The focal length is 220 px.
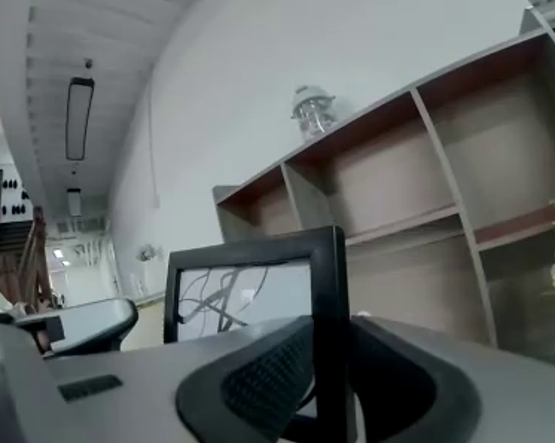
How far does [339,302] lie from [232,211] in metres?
0.645

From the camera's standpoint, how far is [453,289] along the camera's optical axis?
0.358 meters

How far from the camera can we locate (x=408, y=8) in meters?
0.338

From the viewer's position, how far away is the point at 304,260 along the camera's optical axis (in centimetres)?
12.4

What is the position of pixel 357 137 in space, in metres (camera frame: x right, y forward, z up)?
(0.167, 0.440, 0.182)

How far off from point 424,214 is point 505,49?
341mm

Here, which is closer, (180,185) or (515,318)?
(515,318)

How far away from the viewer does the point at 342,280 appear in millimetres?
113

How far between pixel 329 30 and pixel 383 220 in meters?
0.545

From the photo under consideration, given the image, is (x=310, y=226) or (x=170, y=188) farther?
(x=170, y=188)

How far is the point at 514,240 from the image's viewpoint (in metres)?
0.192

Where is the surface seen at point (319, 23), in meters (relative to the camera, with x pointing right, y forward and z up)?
(0.092, 0.514, 0.578)

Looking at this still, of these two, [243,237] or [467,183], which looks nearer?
[467,183]

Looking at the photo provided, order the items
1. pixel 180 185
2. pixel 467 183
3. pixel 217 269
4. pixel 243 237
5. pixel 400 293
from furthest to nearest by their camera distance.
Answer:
1. pixel 180 185
2. pixel 243 237
3. pixel 400 293
4. pixel 467 183
5. pixel 217 269

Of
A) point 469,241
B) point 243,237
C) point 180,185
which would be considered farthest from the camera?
point 180,185

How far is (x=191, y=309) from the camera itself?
151 mm

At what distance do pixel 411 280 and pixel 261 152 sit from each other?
1.889 ft

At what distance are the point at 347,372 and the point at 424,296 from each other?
1.370ft

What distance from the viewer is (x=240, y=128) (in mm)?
791

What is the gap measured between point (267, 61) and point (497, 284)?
897 millimetres

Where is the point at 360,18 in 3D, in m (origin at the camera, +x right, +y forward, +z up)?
(0.186, 0.426, 0.527)

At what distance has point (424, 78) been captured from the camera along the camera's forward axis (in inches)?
10.51

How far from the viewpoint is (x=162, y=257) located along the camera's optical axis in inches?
60.83
